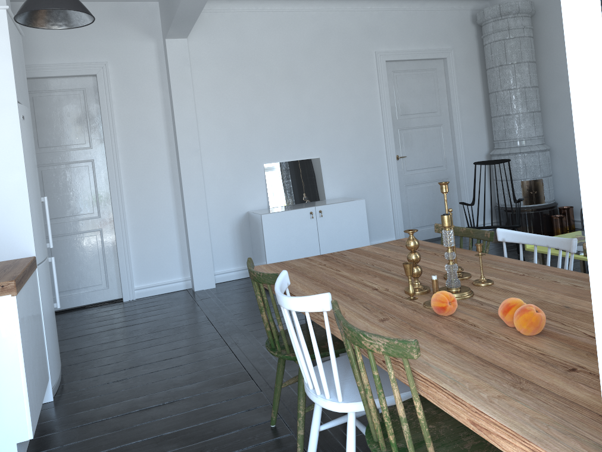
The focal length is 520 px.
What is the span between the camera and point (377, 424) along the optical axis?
5.10 ft

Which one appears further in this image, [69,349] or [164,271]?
[164,271]

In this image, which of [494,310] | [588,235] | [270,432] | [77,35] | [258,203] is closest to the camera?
[588,235]

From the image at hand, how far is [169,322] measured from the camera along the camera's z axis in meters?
4.62

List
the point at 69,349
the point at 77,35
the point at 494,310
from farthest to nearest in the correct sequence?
the point at 77,35
the point at 69,349
the point at 494,310

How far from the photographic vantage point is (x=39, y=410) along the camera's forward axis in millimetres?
2806

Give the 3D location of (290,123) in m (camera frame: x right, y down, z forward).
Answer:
(-0.13, -1.19, 6.03)

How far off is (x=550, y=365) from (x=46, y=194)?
507 cm

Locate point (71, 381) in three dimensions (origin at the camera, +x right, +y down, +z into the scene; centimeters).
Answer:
(-150, 100, 357)

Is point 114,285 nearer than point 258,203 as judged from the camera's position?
Yes

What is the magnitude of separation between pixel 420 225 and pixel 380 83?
190 cm

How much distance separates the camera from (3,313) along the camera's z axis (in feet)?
8.04

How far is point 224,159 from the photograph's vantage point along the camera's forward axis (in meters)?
5.79

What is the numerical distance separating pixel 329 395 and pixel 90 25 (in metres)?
4.76

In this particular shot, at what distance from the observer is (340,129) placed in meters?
6.26

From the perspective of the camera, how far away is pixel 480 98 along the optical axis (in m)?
6.94

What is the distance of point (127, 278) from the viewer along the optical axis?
5.53m

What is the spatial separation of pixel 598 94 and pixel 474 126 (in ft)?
22.1

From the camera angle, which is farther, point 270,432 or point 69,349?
point 69,349

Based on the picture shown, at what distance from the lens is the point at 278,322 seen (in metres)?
2.34

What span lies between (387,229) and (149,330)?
3254 mm

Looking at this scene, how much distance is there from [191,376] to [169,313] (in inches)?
61.7

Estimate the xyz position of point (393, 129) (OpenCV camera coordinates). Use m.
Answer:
(1.18, -1.23, 6.57)
